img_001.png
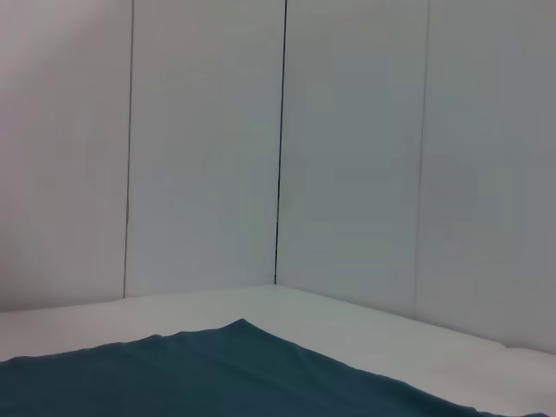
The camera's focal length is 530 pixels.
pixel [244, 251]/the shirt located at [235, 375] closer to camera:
The shirt located at [235, 375].
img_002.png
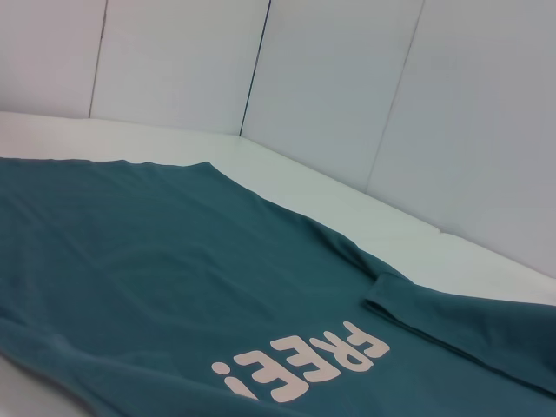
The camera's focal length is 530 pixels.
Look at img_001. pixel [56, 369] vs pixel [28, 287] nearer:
Pixel [56, 369].
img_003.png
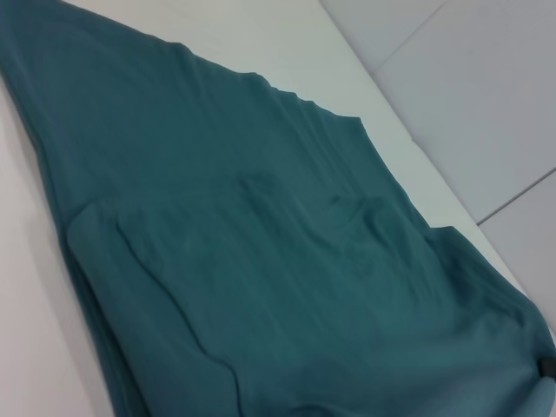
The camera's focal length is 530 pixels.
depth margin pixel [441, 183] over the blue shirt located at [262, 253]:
580 mm.
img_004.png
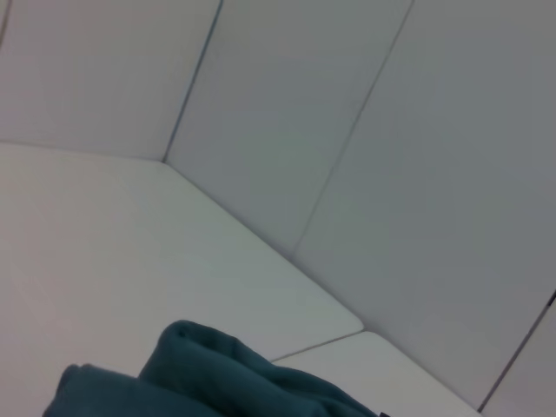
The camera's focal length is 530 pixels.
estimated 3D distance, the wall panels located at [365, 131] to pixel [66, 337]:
561 mm.
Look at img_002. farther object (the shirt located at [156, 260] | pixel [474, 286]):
Pixel [474, 286].
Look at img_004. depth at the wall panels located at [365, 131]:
876 mm.
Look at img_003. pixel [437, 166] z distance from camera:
988 mm.
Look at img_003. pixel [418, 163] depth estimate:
913 mm.
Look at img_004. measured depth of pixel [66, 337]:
529 mm.
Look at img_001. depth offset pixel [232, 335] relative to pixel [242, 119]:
-398 mm.
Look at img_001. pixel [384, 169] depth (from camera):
1065 mm.
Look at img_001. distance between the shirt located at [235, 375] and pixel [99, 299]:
467 mm.
